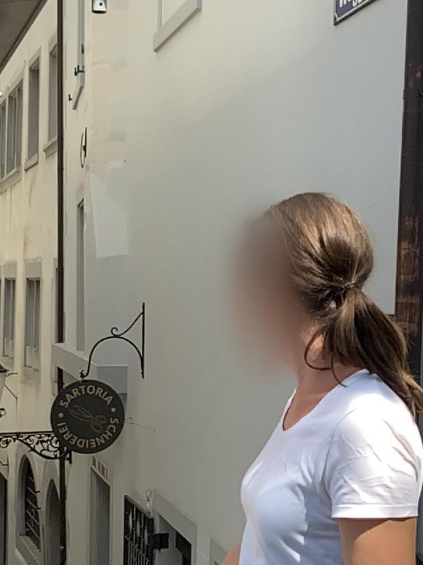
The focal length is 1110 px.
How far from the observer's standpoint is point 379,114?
14.4 feet

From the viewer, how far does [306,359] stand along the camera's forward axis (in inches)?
63.4

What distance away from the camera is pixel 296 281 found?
5.15 ft

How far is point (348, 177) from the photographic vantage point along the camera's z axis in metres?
4.50

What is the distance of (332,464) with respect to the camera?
146 cm

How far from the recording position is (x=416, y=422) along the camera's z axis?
1.45 meters
